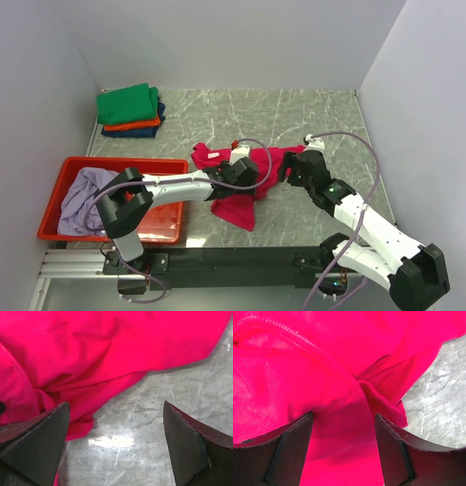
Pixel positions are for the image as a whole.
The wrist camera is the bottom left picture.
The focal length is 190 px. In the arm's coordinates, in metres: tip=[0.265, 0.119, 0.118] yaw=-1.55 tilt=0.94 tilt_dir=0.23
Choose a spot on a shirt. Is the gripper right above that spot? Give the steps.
Shirt: pixel (108, 331)
Spot straight below the gripper: (141, 400)
Gap right in the picture ≈ -0.036 m
Gap up in the picture ≈ 0.088 m
Picture right, in the arm's axes = (cos(yaw), sin(yaw)) = (cos(-1.55), sin(-1.55)) = (0.021, -1.000)
Picture up, in the arm's axes = (-sin(yaw), cos(yaw)) = (1.000, 0.021)
Move = gap right × picture right + gap up × picture up = -0.036 × (0.021, -1.000) + 0.088 × (1.000, 0.021) = (0.087, 0.038) m
Target = tip + move = (0.265, 0.119) + (0.087, 0.038) = (0.352, 0.157) m
Length of the move = √(0.087² + 0.038²) = 0.095 m
Lined up (within 0.02 m)? 0.095 ≥ 0.02, so no
